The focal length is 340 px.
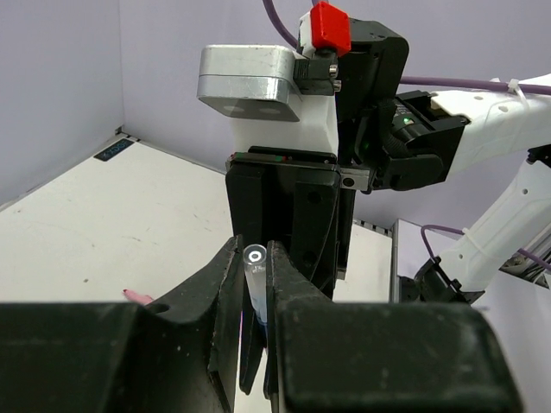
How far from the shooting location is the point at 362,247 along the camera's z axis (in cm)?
72.9

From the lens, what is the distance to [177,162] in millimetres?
809

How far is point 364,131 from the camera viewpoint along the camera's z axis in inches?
10.21

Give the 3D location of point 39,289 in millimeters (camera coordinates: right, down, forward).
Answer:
(-351, 124, 490)

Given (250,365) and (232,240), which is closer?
(232,240)

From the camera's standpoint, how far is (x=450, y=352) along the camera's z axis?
0.105 feet

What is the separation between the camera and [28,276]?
19.81 inches

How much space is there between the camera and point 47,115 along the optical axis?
0.647m

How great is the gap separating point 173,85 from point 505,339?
2.850 feet

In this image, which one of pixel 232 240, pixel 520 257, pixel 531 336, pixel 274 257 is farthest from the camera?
pixel 520 257

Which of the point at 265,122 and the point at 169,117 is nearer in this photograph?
the point at 265,122

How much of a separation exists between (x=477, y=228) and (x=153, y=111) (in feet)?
2.446

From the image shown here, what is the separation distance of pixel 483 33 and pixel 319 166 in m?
0.583

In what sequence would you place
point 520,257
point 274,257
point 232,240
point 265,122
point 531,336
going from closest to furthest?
point 274,257, point 232,240, point 265,122, point 531,336, point 520,257

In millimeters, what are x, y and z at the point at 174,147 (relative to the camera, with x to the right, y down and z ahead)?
(-267, -155, 887)

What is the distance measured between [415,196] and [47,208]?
76.9 cm

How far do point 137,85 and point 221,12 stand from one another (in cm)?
28.6

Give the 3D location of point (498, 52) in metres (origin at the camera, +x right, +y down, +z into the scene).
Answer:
(0.382, -0.264, 0.584)

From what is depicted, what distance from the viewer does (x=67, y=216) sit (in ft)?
1.996

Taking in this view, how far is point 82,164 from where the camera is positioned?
72.6cm

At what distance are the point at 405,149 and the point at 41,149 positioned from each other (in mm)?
700

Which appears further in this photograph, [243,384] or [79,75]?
[79,75]

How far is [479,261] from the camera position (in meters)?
0.470
